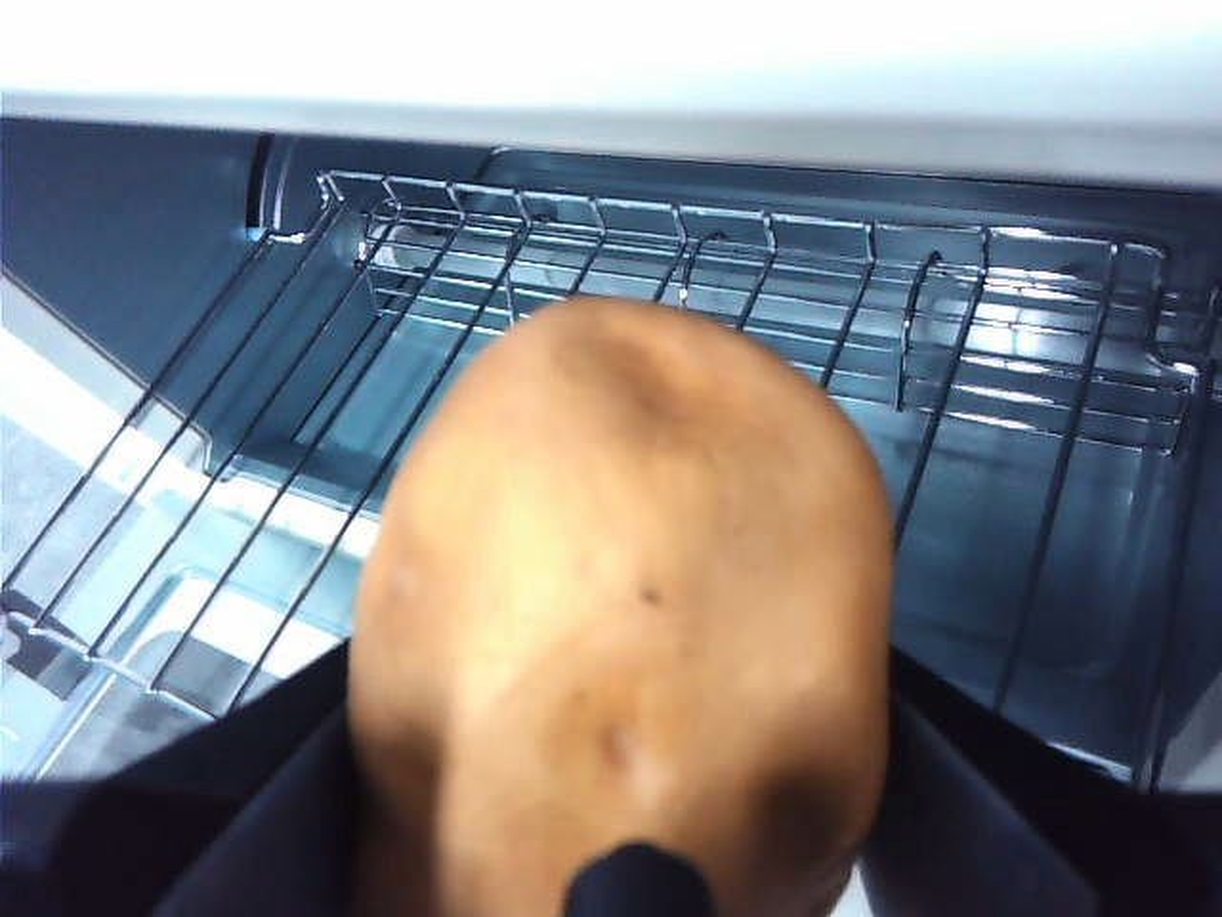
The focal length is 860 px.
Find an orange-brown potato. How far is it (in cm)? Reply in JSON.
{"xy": [621, 639], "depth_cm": 7.5}
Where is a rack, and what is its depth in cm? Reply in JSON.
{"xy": [1054, 339], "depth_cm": 26.9}
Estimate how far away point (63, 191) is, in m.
0.223
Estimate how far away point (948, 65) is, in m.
0.067
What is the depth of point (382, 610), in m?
0.087
